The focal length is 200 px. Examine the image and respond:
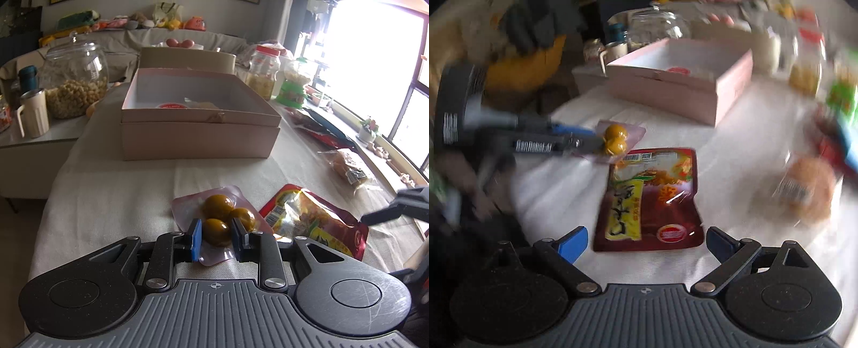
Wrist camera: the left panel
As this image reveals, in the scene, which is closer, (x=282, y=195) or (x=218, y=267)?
(x=218, y=267)

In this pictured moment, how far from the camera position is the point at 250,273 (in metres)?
0.14

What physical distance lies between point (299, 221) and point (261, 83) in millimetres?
406

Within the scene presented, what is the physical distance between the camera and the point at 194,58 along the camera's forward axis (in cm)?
40.4

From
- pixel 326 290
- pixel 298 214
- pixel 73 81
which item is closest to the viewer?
pixel 326 290

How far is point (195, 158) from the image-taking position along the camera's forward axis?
0.820 feet

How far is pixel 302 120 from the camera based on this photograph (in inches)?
16.24

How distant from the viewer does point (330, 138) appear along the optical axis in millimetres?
348

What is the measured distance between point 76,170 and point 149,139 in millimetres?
98

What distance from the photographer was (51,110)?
468mm

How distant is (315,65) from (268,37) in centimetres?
191.6

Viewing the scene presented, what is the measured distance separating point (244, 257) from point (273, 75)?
0.51 m

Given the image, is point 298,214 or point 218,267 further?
point 298,214

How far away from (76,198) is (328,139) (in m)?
0.42

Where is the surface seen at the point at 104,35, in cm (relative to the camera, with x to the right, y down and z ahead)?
(-112.4, -144.6, 142.7)

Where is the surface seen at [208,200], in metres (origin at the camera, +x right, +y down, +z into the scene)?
(-0.005, 0.020, 0.169)

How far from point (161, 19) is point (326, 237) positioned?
2.26 meters

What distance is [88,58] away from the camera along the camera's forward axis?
48.9 centimetres

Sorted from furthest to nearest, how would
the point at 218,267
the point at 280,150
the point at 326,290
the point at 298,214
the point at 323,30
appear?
the point at 323,30, the point at 280,150, the point at 298,214, the point at 218,267, the point at 326,290

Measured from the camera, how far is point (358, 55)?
2029 mm

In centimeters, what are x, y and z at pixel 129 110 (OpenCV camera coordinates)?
(-8.9, -6.9, 18.7)

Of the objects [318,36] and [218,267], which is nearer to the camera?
[218,267]

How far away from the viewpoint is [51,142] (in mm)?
438
